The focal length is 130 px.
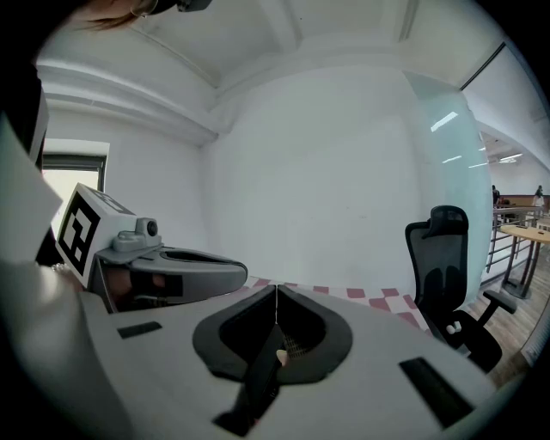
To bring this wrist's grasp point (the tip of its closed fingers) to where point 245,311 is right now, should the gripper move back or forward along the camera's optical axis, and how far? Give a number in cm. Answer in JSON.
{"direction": "back", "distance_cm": 4.2}

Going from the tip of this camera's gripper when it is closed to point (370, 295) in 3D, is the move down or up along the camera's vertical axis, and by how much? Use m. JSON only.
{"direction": "down", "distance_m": 0.236}

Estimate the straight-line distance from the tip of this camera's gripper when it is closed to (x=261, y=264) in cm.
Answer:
124.5

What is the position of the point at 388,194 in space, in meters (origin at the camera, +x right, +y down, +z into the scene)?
(0.862, -0.200, 0.820)

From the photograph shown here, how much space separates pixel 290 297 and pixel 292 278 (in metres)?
1.212

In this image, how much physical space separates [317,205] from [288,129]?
0.732m

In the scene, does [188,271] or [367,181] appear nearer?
[188,271]

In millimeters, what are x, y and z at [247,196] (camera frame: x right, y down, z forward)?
(-294, -236, 1246)

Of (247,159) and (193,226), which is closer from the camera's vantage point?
(247,159)

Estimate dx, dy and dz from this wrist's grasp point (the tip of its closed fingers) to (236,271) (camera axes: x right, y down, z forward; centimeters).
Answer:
(-3.1, -0.5, 0.8)

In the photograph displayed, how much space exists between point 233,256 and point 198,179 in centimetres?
104.8

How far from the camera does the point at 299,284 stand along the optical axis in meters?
0.564

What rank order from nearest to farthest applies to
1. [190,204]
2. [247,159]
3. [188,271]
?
[188,271], [247,159], [190,204]

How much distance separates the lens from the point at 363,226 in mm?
918

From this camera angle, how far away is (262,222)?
1.219 metres

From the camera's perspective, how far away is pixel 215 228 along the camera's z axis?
145.7 cm

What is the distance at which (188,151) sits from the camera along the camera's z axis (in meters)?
1.284

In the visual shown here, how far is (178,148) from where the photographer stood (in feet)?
3.792

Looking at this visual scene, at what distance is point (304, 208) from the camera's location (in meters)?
1.066

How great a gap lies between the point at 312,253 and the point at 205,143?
1.751 m

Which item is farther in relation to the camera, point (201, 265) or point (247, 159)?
point (247, 159)

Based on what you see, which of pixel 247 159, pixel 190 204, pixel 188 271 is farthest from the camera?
pixel 190 204

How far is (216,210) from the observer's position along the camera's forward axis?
4.656 ft

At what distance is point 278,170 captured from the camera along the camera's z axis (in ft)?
3.626

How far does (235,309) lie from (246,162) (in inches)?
52.40

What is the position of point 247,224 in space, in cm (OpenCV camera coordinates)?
(-29.1, 4.4, 128.1)

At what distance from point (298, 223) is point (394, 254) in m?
0.867
